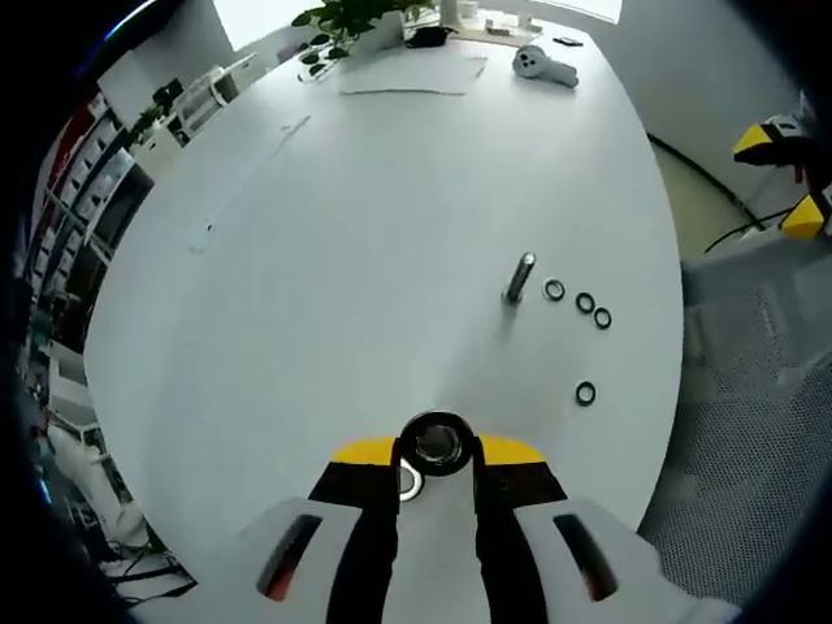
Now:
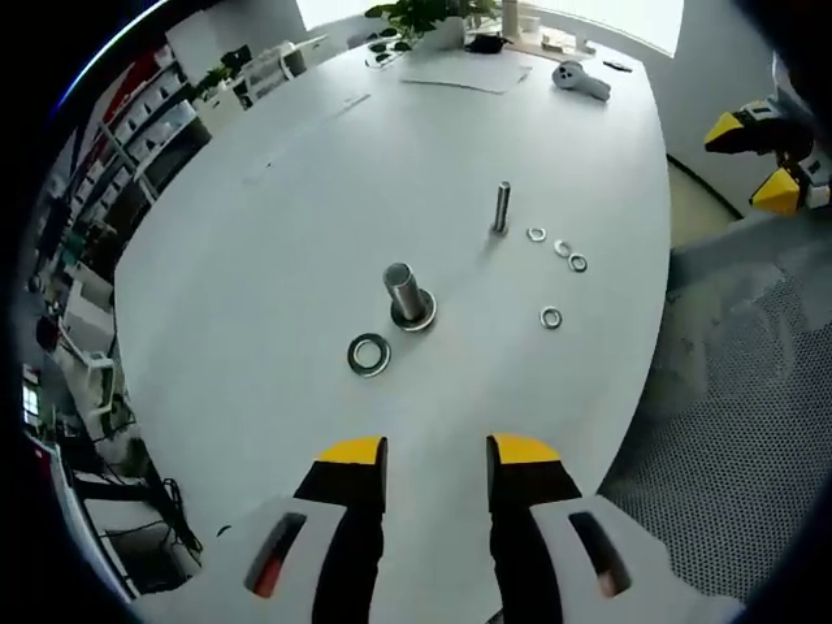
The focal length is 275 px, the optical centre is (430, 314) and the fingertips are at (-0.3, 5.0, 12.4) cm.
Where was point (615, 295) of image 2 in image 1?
[640, 346]
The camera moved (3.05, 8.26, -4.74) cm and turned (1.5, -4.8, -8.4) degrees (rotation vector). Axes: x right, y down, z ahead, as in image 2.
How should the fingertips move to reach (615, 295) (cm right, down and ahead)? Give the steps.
In image 1: (640, 346)
Lens distortion: too large to triangulate
Depth by eye ≈ 21.5 cm
Right of the camera ≈ 17.4 cm
Down from the camera ≈ -1.8 cm
Offset = (right, down, depth) − fingertips = (17.4, -1.8, 21.5) − (-0.3, 5.0, 12.4) = (17.7, -6.8, 9.1) cm
Between the fingers? no
